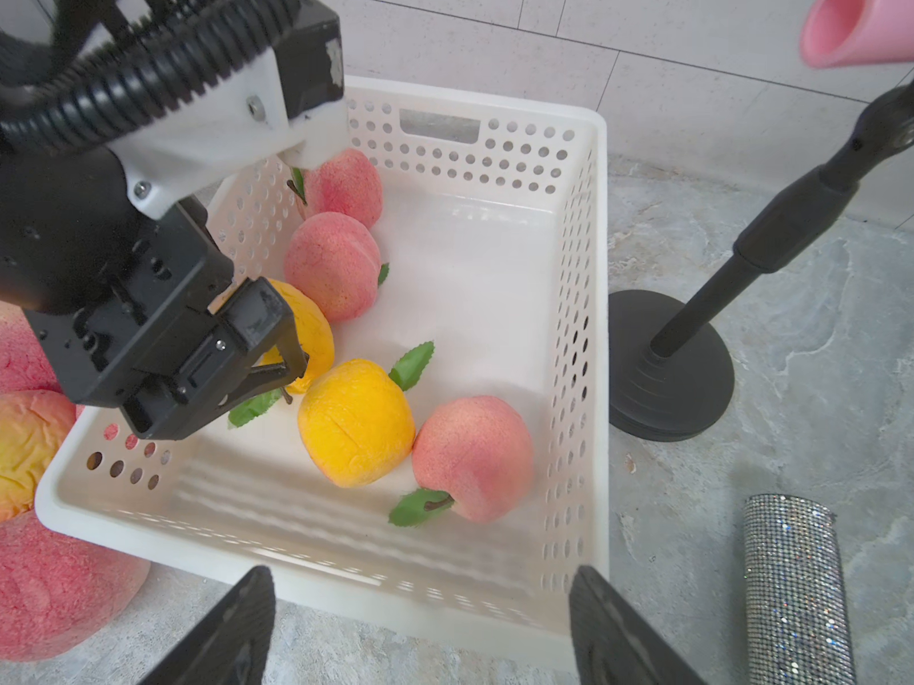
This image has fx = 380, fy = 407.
<question>Is the microphone stand near [671, 373] less than 60 cm from the gripper's fingertips?</question>
<answer>yes</answer>
<question>Needed: the hand-frame displacement taking the fingertips to the glittery silver cylinder near [792, 588]. Report lengths in centimeters. Roughly is fine.</question>
<answer>right 19 cm; down 10 cm; forward 7 cm</answer>
